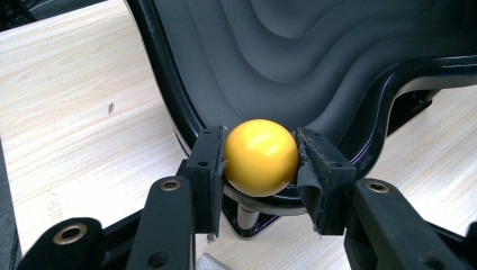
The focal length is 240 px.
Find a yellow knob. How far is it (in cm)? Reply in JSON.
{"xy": [260, 155], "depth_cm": 9.1}
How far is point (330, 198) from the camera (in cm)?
7.5
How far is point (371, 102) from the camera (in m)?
0.152
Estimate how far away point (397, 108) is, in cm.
27.2
